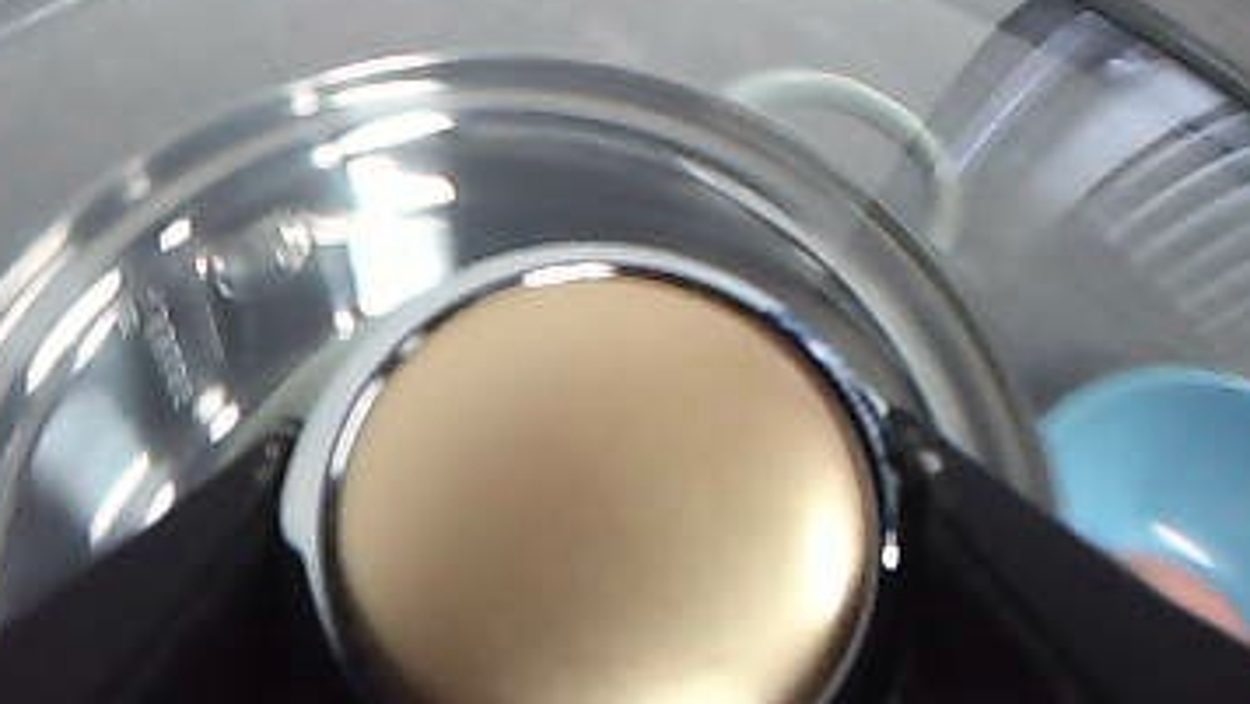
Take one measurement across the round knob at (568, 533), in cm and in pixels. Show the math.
Actual size ≈ 3.6 cm
Endpoints: (336, 505), (878, 572)
Size in the image = √((878 − 336)² + (572 − 505)²) = 546 px
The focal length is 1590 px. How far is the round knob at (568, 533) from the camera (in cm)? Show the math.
Depth = focal length × actual size / size in the image = 1590 × 3.6 / 546 = 10.5 cm
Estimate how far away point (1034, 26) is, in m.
0.198
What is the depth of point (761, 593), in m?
0.102
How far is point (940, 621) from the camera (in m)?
0.114
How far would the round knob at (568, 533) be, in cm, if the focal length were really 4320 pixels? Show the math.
Depth = focal length × actual size / size in the image = 4320 × 3.6 / 546 = 28.5 cm
